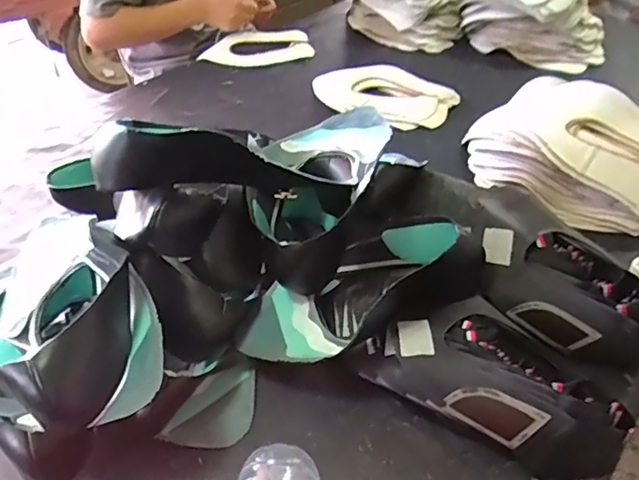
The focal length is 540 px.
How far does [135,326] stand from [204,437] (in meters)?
0.129

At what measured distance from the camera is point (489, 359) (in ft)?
1.582

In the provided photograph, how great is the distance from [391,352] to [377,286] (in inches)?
4.09

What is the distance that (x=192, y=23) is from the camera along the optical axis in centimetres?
128.5

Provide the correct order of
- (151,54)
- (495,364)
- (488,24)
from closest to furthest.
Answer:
(495,364), (488,24), (151,54)

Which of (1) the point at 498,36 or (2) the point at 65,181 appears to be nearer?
(2) the point at 65,181

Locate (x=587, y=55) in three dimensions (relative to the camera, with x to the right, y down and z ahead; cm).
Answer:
(60.1, -41.3, 120.1)

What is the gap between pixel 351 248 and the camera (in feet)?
1.936

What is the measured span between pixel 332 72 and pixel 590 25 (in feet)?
1.874

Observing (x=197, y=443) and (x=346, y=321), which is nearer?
(x=197, y=443)

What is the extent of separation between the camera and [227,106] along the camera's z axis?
3.489 ft

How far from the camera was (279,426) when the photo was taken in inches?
20.21

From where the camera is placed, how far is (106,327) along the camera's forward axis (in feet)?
1.439

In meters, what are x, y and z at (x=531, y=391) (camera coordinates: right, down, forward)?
(0.178, 0.127, 0.449)

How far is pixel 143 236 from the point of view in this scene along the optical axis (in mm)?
513

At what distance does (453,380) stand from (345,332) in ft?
0.425

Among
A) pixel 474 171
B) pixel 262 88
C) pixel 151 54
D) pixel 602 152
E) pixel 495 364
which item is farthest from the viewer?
pixel 151 54

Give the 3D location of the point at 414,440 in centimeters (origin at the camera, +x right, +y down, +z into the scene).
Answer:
(8.8, 18.5, 49.5)

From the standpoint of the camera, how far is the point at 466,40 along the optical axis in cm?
130.3

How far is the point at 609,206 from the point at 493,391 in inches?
15.61

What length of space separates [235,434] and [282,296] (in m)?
0.147

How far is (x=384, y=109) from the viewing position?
1027mm
